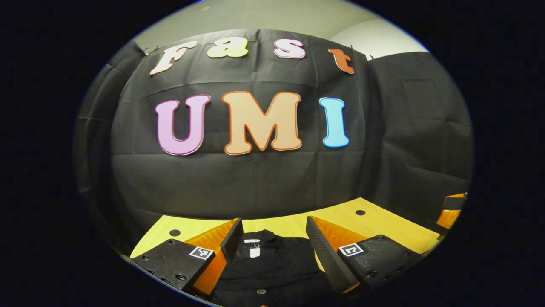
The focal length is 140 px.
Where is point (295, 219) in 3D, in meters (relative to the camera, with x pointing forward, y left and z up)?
(0.527, -0.100, -0.320)

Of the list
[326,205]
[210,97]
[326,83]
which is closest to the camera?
[210,97]

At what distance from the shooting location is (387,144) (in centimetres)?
49.9

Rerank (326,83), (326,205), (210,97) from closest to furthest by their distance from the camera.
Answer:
(210,97) → (326,83) → (326,205)

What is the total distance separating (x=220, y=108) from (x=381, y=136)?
0.792 metres

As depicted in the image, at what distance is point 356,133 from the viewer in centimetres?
59.2

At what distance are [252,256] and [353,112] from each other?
2.644 feet

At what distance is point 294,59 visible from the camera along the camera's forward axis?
1.752 feet

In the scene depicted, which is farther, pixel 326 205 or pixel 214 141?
pixel 326 205

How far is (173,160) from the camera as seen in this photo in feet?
1.553

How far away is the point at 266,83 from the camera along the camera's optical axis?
52.0cm

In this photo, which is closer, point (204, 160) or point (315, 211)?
point (204, 160)

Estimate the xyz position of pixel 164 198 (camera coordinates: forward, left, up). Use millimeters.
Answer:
(471, 535, -242)

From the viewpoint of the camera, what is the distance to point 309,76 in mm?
549

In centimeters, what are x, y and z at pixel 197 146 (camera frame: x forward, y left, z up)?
(49.4, 30.8, 4.3)

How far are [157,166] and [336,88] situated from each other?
3.274 feet

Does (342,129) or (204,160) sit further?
(342,129)

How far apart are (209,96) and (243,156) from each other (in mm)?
335

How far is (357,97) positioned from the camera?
55.7cm

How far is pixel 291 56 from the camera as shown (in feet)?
1.735

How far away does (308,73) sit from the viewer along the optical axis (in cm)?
54.8

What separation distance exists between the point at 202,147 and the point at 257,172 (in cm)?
26.1

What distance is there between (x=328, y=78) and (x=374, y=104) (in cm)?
31.9
